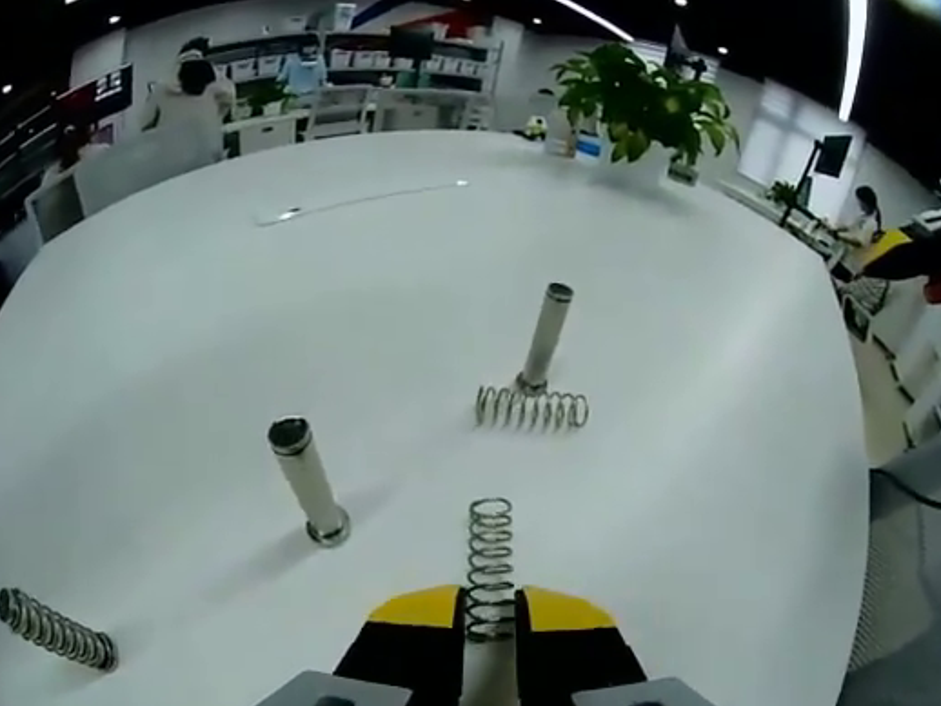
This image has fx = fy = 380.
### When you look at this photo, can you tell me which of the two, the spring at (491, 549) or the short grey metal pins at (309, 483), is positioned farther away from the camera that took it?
the spring

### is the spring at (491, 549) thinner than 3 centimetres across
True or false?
true

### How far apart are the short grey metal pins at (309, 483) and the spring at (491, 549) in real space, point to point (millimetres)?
70 millimetres

